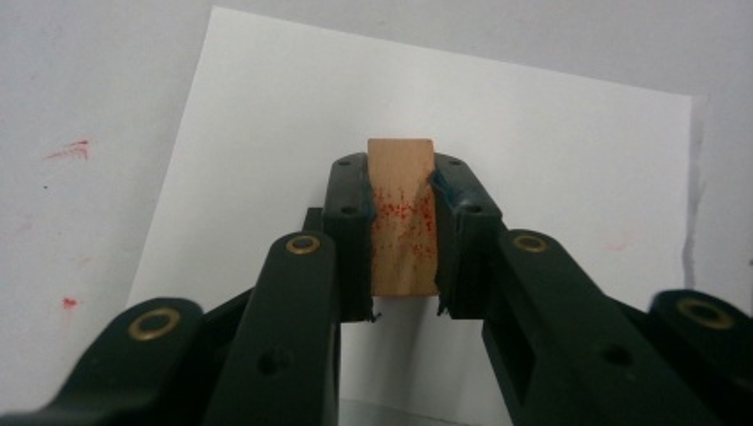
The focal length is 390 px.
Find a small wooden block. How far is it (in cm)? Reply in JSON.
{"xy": [402, 217], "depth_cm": 9.5}
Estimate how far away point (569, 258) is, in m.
0.073
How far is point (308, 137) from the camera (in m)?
0.110
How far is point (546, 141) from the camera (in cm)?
11.2
